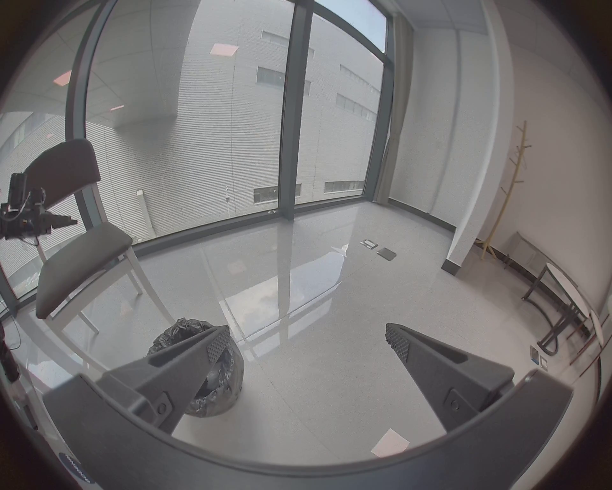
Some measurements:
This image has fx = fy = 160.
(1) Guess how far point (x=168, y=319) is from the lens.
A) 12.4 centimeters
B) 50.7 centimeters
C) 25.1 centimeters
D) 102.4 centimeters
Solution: B) 50.7 centimeters
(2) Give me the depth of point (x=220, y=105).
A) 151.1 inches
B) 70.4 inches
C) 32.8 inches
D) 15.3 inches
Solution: C) 32.8 inches
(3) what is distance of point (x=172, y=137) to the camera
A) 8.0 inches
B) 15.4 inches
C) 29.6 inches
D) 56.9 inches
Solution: C) 29.6 inches
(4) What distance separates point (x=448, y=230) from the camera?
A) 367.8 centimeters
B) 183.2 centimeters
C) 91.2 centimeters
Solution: B) 183.2 centimeters
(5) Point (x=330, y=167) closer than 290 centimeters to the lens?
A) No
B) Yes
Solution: B) Yes
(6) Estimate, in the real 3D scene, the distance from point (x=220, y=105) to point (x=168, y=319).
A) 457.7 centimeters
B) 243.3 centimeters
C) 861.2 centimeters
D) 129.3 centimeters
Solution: D) 129.3 centimeters
